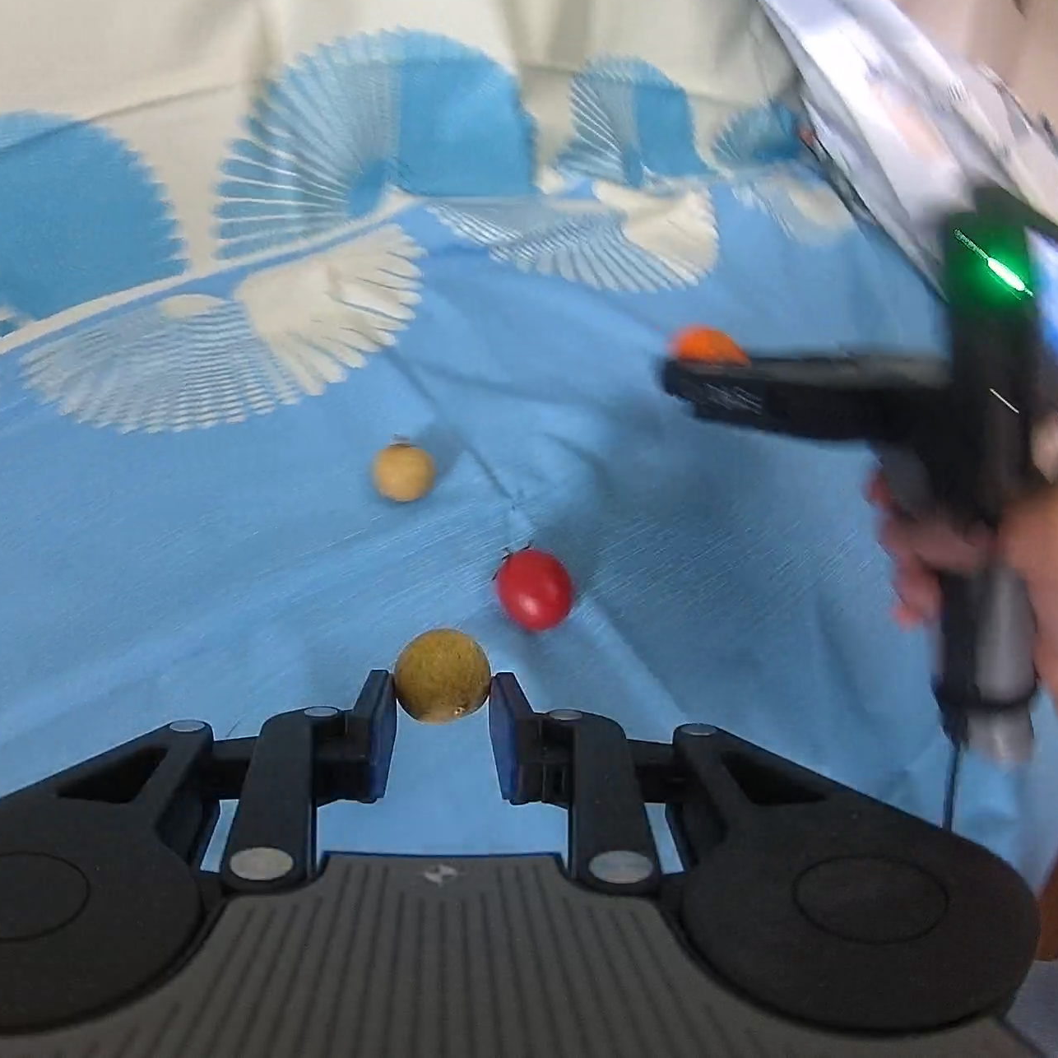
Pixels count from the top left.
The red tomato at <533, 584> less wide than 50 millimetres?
Yes.
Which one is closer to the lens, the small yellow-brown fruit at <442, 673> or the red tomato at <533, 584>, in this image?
The small yellow-brown fruit.
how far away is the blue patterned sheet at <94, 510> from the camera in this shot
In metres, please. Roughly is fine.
Approx. 0.26 metres.
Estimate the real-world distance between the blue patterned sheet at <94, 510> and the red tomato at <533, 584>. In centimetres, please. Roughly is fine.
Approx. 20 centimetres.
